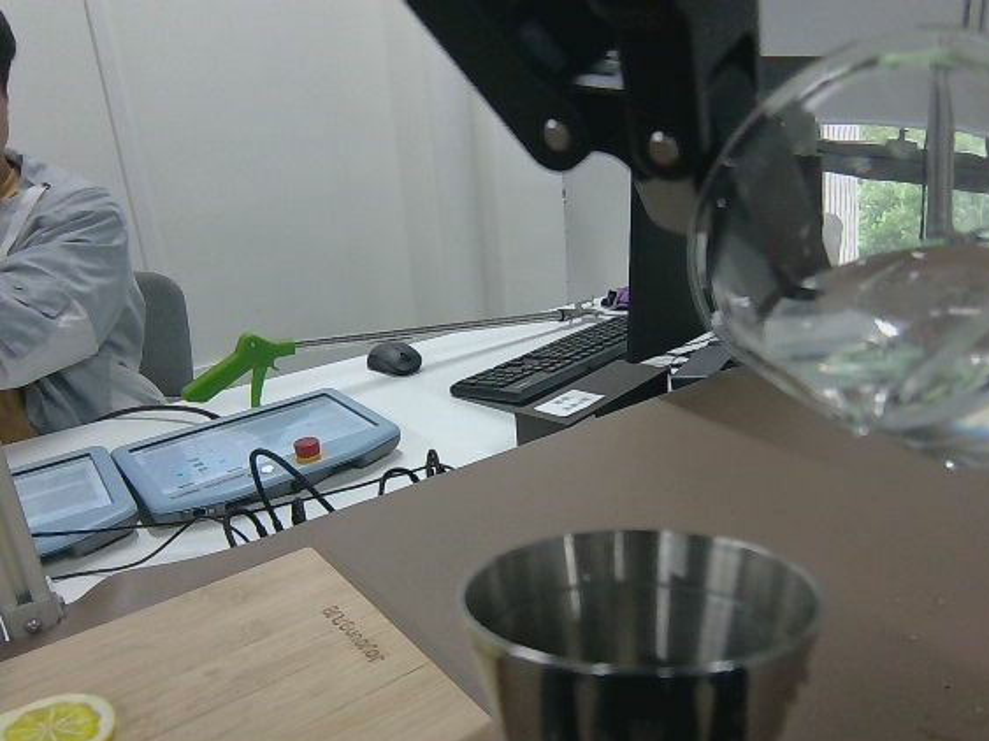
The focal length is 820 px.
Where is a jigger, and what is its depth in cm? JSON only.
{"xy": [642, 654], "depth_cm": 17.5}
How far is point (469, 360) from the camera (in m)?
1.384
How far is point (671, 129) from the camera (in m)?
0.138
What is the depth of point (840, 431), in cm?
79.7
